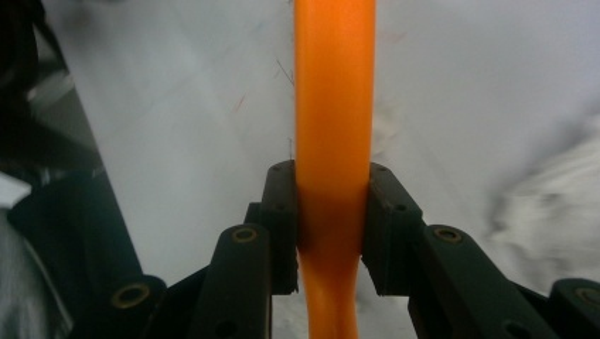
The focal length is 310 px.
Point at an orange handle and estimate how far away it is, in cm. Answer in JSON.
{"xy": [334, 21], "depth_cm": 7.8}
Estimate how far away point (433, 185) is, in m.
0.17
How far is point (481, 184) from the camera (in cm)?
16.0
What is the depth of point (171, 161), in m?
0.21
